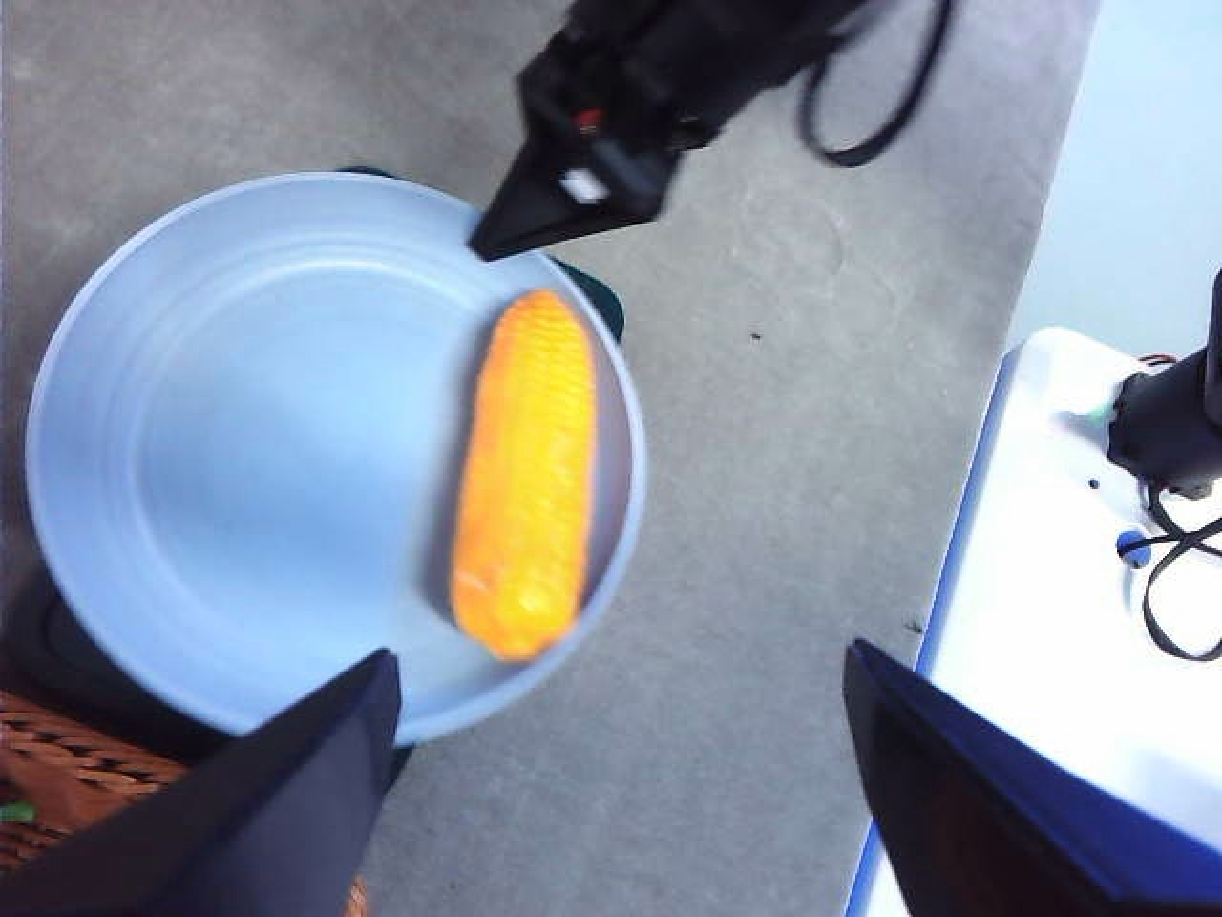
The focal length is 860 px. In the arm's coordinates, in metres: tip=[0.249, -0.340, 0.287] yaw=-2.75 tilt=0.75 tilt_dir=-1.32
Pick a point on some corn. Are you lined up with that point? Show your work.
Corn: at (527, 476)
Where the gripper would land if lowered vertically: (554, 761)
Offset right in the image: about -0.016 m
Offset up in the image: about 0.094 m
Image right, in the arm's axes = (cos(yaw), sin(yaw)) = (cos(-2.75), sin(-2.75)) = (-0.924, -0.382)
Image up, in the arm's axes = (-sin(yaw), cos(yaw)) = (0.382, -0.924)
Move = offset right * image right + offset up * image up = -0.016 * (-0.924, -0.382) + 0.094 * (0.382, -0.924) = (0.051, -0.081) m
Goal = tip + move = (0.249, -0.340) + (0.051, -0.081) = (0.300, -0.421) m
Distance to move = sqrt(0.051^2 + (-0.081)^2) = 0.096 m
Lined up (within 0.02 m)? 0.096 >= 0.02, so no
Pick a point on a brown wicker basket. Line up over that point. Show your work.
Brown wicker basket: at (104, 772)
Where the gripper would land if lowered vertically: (554, 761)
Offset right in the image: about -0.149 m
Offset up in the image: about -0.005 m
Image right, in the arm's axes = (cos(yaw), sin(yaw)) = (cos(-2.75), sin(-2.75)) = (-0.924, -0.382)
Image up, in the arm's axes = (-sin(yaw), cos(yaw)) = (0.382, -0.924)
Move = offset right * image right + offset up * image up = -0.149 * (-0.924, -0.382) + (-0.005) * (0.382, -0.924) = (0.136, 0.062) m
Goal = tip + move = (0.249, -0.340) + (0.136, 0.062) = (0.385, -0.278) m
Distance to move = sqrt(0.136^2 + 0.062^2) = 0.149 m
Lined up to begin with (within 0.02 m)? 0.149 >= 0.02, so no
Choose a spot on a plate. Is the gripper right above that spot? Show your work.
Plate: at (252, 402)
Where the gripper would land if lowered vertically: (554, 761)
Offset right in the image: about -0.120 m
Offset up in the image: about 0.125 m
Image right, in the arm's axes = (cos(yaw), sin(yaw)) = (cos(-2.75), sin(-2.75)) = (-0.924, -0.382)
Image up, in the arm's axes = (-sin(yaw), cos(yaw)) = (0.382, -0.924)
Move = offset right * image right + offset up * image up = -0.120 * (-0.924, -0.382) + 0.125 * (0.382, -0.924) = (0.159, -0.070) m
Goal = tip + move = (0.249, -0.340) + (0.159, -0.070) = (0.408, -0.410) m
Distance to move = sqrt(0.159^2 + (-0.070)^2) = 0.174 m
Lined up (within 0.02 m)? 0.174 >= 0.02, so no
